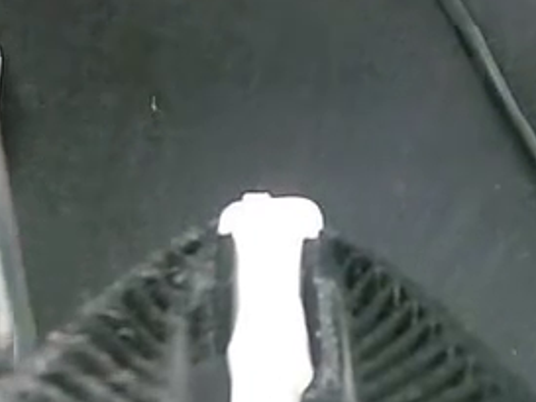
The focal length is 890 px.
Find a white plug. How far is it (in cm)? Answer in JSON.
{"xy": [264, 350], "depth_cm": 12.1}
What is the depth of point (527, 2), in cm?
22.6
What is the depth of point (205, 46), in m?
0.219
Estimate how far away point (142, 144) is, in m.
0.222
